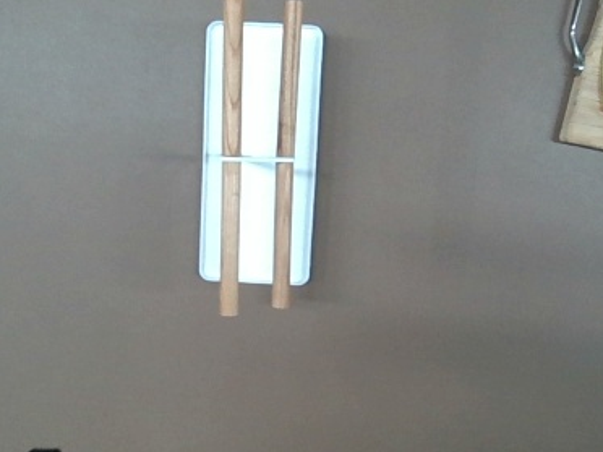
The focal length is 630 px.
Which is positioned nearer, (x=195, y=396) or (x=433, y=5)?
(x=433, y=5)

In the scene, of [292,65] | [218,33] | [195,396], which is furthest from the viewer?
[195,396]

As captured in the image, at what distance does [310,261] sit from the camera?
613 mm

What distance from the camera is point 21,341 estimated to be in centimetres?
61.8

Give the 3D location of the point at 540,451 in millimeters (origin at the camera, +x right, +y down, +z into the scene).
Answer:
(247, 233, 640)

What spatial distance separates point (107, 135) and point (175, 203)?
0.296 ft

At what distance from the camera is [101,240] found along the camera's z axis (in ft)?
1.995

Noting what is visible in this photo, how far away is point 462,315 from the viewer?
2.041ft

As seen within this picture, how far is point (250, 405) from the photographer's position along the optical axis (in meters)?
0.630

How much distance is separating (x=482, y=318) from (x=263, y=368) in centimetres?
22.4

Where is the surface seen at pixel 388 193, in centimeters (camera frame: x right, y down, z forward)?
(8.3, -3.0, 60.7)

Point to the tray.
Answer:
[307, 149]

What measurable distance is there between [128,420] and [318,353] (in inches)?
8.11

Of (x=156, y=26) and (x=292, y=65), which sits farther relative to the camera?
(x=156, y=26)

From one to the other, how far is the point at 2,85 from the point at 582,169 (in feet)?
1.824

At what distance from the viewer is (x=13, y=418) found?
628 millimetres

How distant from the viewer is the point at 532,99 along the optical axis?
59.8cm

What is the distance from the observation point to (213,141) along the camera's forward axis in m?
0.590
